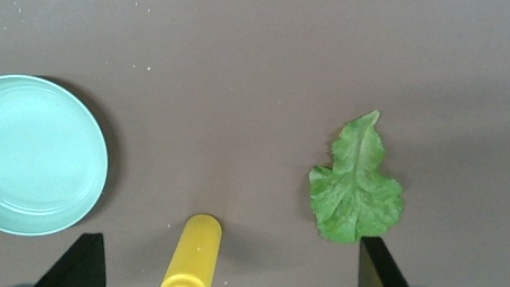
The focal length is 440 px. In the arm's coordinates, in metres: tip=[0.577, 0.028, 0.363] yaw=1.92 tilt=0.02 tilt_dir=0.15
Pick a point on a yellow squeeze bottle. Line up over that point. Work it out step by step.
Yellow squeeze bottle: pixel (186, 285)
Going straight down, the gripper lands at: (254, 98)
Offset right in the image ≈ -0.064 m
Offset up in the image ≈ -0.159 m
Image right, in the arm's axes = (cos(yaw), sin(yaw)) = (cos(1.92), sin(1.92)) = (-0.342, 0.940)
Image up, in the arm's axes = (-sin(yaw), cos(yaw)) = (-0.940, -0.342)
Move = offset right · image right + offset up · image up = -0.064 · (-0.342, 0.940) + (-0.159) · (-0.940, -0.342) = (0.171, -0.006) m
New position = tip + move = (0.577, 0.028) + (0.171, -0.006) = (0.748, 0.022) m
Distance to move = √(0.171² + (-0.006)²) = 0.171 m
Lined up before the move (within 0.02 m)? 0.171 ≥ 0.02, so no
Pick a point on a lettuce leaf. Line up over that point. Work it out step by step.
Lettuce leaf: pixel (355, 203)
Going straight down, the gripper lands at: (254, 98)
Offset right in the image ≈ 0.124 m
Offset up in the image ≈ -0.133 m
Image right, in the arm's axes = (cos(yaw), sin(yaw)) = (cos(1.92), sin(1.92)) = (-0.342, 0.940)
Image up, in the arm's axes = (-sin(yaw), cos(yaw)) = (-0.940, -0.342)
Move = offset right · image right + offset up · image up = 0.124 · (-0.342, 0.940) + (-0.133) · (-0.940, -0.342) = (0.083, 0.162) m
New position = tip + move = (0.577, 0.028) + (0.083, 0.162) = (0.660, 0.190) m
Distance to move = √(0.083² + 0.162²) = 0.182 m
Lined up before the move (within 0.02 m)? 0.182 ≥ 0.02, so no
